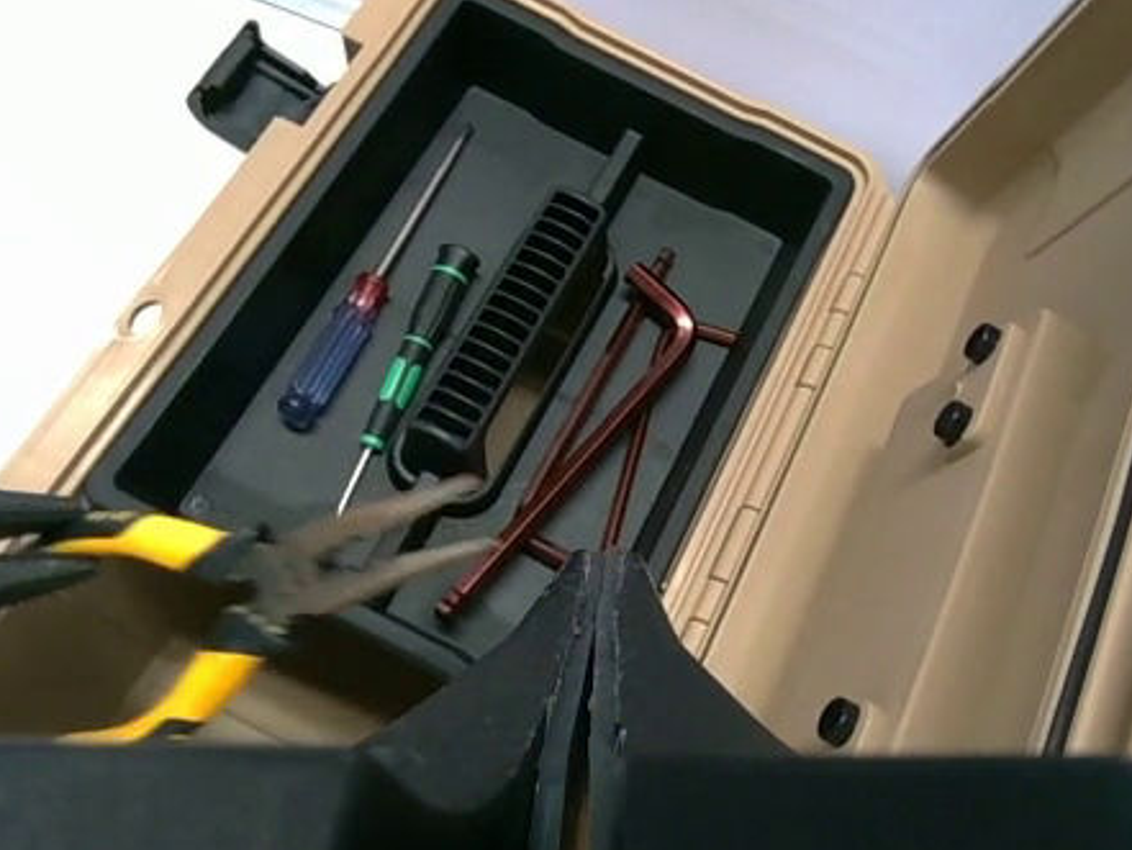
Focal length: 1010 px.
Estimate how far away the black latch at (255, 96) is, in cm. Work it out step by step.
Physical span ≈ 4.8 cm
Edges: (222, 137), (285, 59)
Span in pixels = √((285 - 222)² + (137 - 59)²) = 100 px
Distance from the camera = focal length · physical span / span in pixels = 1010 · 4.8 / 100 = 48.5 cm
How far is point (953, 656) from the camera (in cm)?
24.2
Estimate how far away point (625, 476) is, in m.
0.435
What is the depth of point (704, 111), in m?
0.453
